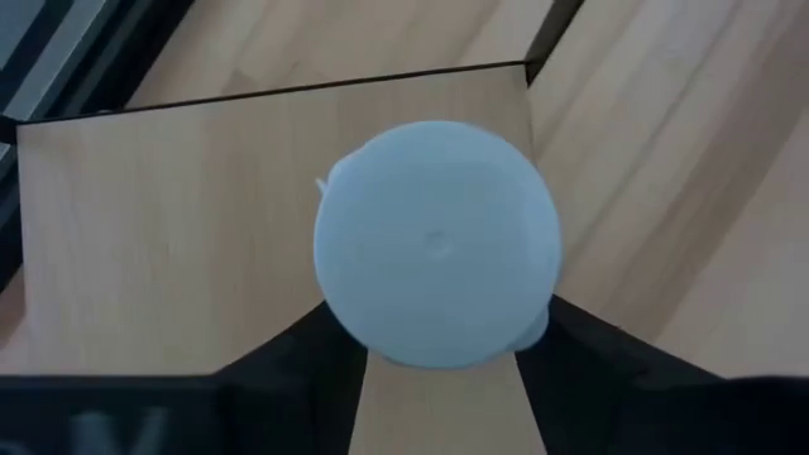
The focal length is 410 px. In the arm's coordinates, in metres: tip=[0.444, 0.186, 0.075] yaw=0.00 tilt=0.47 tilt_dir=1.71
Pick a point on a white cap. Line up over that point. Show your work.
White cap: at (439, 242)
Spot straight below the gripper: (445, 302)
Gap right in the picture: about -0.001 m
Gap up in the picture: about 0.012 m
Picture right, in the arm's axes = (cos(yaw), sin(yaw)) = (cos(0.00), sin(0.00)) = (1.000, 0.000)
Picture up, in the arm's axes = (-sin(yaw), cos(yaw)) = (0.000, 1.000)
Move = gap right * picture right + gap up * picture up = -0.001 * (1.000, 0.000) + 0.012 * (0.000, 1.000) = (-0.001, 0.012) m
New position = tip + move = (0.444, 0.186) + (-0.001, 0.012) = (0.443, 0.198) m
Length of the move = sqrt((-0.001)^2 + 0.012^2) = 0.012 m
Lined up already (within 0.02 m)? 0.012 < 0.02, so yes
